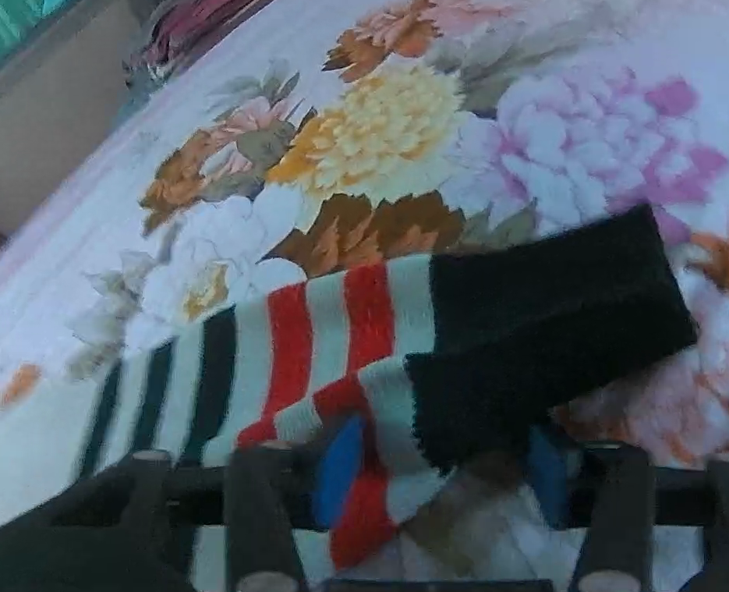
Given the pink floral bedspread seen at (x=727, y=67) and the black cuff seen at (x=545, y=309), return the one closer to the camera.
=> The black cuff
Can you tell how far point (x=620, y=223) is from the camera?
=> 0.160 m
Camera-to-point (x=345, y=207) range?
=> 0.260 m
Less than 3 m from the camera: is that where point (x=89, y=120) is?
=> Yes
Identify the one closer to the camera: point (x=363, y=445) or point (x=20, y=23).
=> Point (x=363, y=445)
